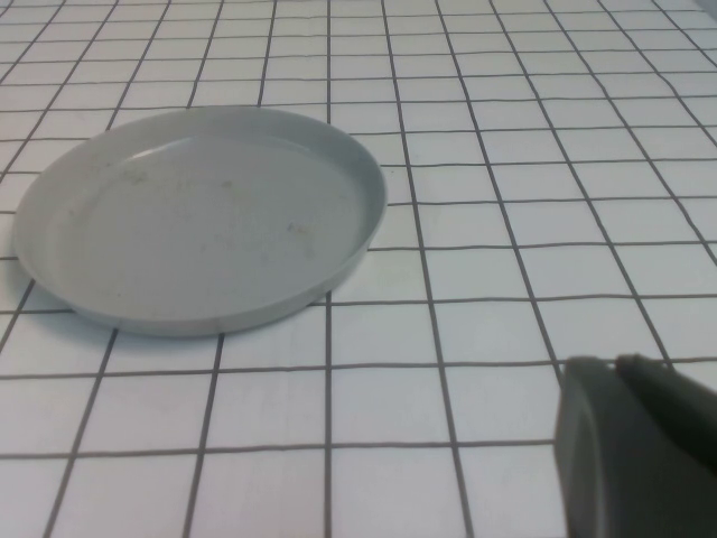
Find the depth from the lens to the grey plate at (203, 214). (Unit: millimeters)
383 millimeters

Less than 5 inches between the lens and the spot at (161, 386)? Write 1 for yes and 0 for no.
0

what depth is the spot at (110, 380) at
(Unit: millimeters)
298 millimeters

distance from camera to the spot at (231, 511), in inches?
9.8 inches

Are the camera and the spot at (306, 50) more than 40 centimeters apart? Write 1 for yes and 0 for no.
1

